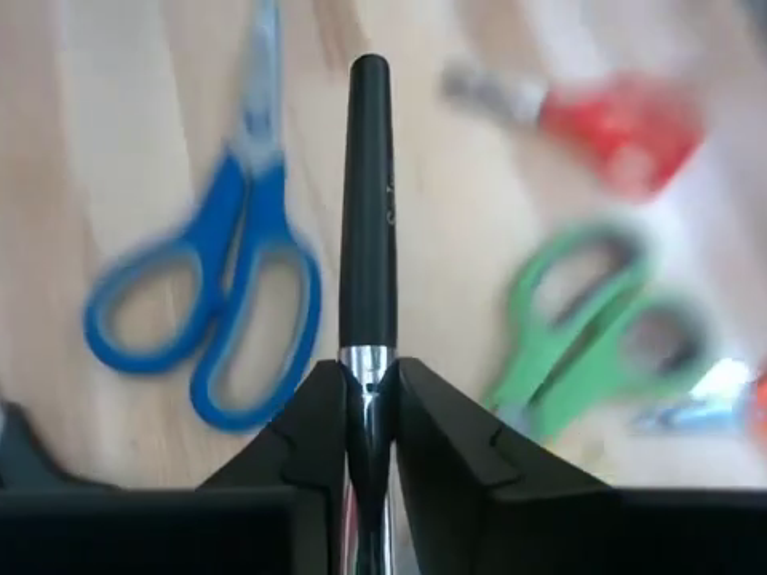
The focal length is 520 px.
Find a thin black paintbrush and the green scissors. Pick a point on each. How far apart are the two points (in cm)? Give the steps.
Thin black paintbrush: pixel (366, 233), depth ~ 10.5 cm
Green scissors: pixel (572, 368), depth ~ 19.8 cm
Offset in the image plane ~ 9.6 cm
Depth offset = 19.8 - 10.5 = 9.3 cm
Straight-line distance = sqrt(offset in the image plane**2 + depth offset**2) = sqrt(9.6**2 + 9.3**2) = 13.4 cm
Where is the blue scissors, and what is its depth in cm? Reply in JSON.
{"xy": [250, 174], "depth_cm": 19.9}
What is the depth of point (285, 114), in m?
0.220
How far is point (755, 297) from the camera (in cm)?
22.9
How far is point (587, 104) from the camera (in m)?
0.248
